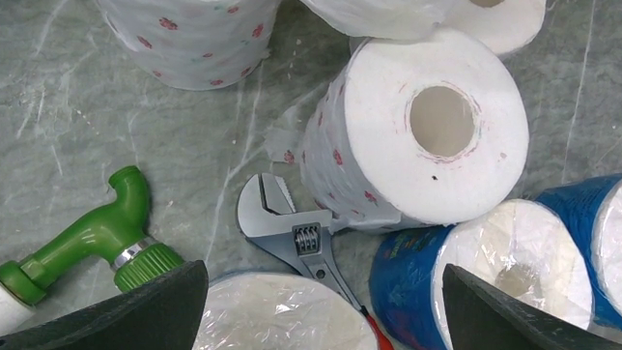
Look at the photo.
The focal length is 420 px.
(1) Suppose a robot drags the pink-dotted roll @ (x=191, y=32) a little to the left. Relative to the image, is that toward the centre or away from the centre?
A) away from the centre
B) toward the centre
Solution: A)
(2) Pulling the pink-dotted roll toward the side edge of the photo it's closest to: left or right?
A) right
B) left
Solution: B)
